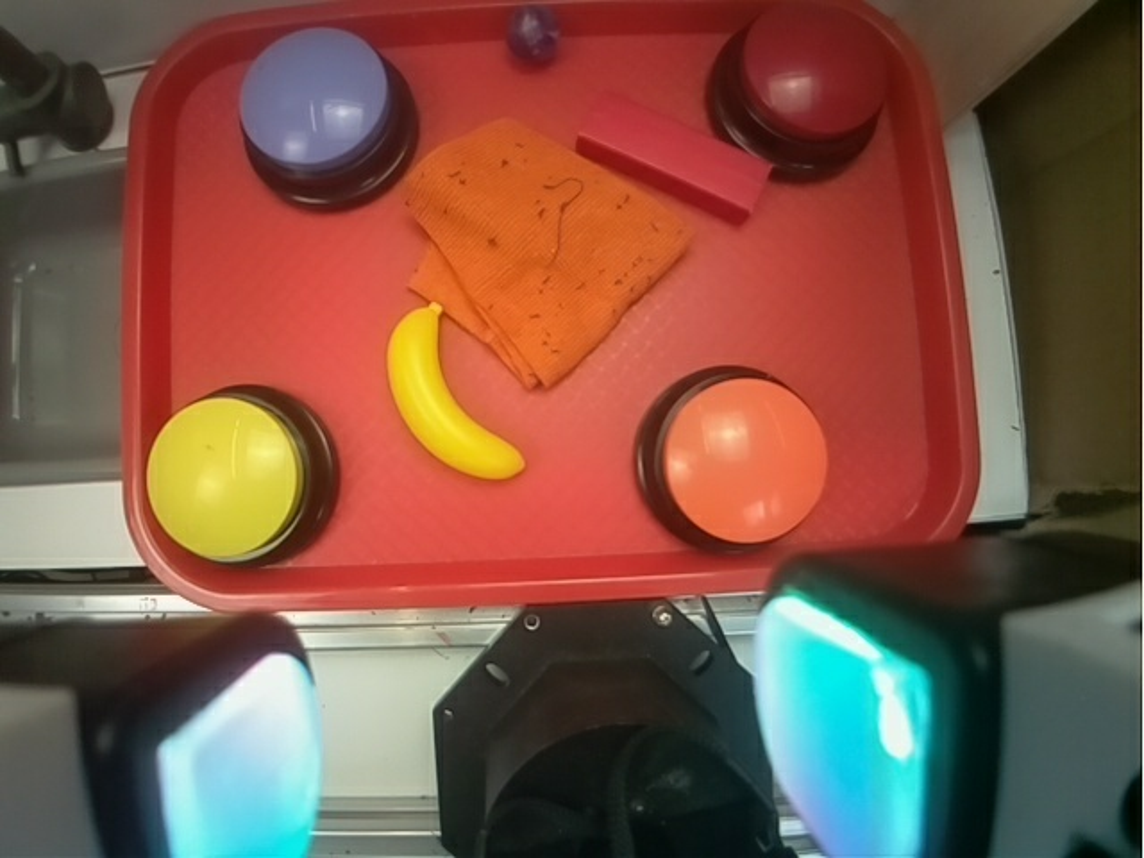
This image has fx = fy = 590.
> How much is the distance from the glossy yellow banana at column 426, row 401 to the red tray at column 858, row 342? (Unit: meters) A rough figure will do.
Around 0.21 m
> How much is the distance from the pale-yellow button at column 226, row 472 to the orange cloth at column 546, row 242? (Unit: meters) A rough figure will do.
Around 0.17 m
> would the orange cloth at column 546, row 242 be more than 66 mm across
Yes
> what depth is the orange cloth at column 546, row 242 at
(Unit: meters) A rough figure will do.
Around 0.26 m
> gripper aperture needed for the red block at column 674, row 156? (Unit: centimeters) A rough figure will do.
Around 3 cm
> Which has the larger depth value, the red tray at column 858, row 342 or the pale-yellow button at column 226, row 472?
The red tray
